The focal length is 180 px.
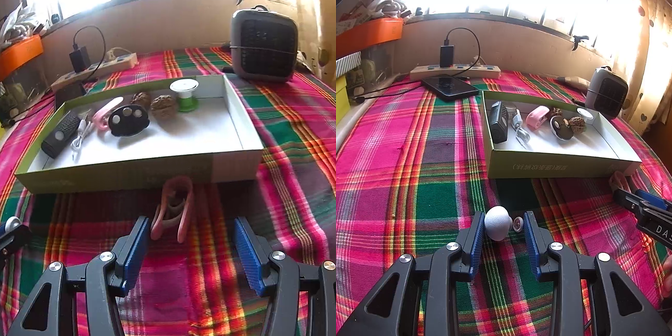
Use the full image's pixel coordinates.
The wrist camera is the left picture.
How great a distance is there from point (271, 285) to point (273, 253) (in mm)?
19

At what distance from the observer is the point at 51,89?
47.4 cm

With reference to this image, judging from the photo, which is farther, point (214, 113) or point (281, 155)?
point (214, 113)

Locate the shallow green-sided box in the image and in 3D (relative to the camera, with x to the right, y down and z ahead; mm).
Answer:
[120, 177], at (-37, 7, 139)

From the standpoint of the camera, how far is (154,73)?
0.336 m

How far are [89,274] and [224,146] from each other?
0.154 m

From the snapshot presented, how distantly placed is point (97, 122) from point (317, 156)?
10.02 inches

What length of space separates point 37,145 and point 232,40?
0.325m

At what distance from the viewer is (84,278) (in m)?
0.066

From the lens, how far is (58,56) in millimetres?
464

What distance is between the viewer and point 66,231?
0.451 ft

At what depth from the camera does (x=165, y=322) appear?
84mm

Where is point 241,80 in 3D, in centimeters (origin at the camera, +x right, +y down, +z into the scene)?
(12.3, -15.3, 27.1)

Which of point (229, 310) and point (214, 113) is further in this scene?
point (214, 113)

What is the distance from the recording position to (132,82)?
318mm

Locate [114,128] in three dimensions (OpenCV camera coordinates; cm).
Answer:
(-6.0, -4.3, 19.5)

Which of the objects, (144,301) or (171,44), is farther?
(171,44)

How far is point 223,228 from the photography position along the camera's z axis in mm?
120
